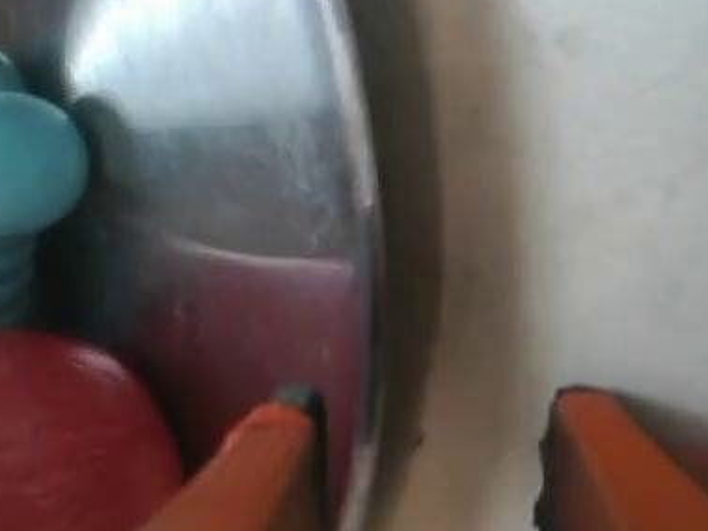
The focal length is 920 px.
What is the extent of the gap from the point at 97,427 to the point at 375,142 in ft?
0.302

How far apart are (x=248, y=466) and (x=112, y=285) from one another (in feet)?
0.449

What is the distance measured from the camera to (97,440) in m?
0.195

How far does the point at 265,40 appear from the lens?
0.156 meters

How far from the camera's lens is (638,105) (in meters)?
0.107

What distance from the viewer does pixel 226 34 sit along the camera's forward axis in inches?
6.48

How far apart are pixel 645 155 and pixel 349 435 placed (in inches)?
2.95

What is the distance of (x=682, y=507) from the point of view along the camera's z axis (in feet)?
0.282

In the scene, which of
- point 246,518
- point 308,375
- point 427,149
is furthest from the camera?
point 308,375

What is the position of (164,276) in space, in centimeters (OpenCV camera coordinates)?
(-4.0, 0.2, 20.3)

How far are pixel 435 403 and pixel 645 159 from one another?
58mm

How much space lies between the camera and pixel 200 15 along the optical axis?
17.0cm

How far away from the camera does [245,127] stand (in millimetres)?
168

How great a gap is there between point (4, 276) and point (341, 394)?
111 millimetres

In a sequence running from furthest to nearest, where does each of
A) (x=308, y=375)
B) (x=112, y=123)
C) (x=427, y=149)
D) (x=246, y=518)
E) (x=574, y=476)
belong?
1. (x=112, y=123)
2. (x=308, y=375)
3. (x=427, y=149)
4. (x=574, y=476)
5. (x=246, y=518)

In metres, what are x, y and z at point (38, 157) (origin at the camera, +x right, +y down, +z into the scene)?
(-0.068, -0.024, 0.207)

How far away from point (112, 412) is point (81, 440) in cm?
1.0

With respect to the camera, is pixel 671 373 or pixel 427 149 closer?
pixel 671 373

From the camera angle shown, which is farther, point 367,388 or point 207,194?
point 207,194

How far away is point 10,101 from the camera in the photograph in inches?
8.21

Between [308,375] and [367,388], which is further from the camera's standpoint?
[308,375]

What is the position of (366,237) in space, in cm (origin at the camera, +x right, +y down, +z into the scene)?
(0.2, -0.4, 13.5)

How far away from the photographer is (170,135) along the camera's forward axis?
189 millimetres
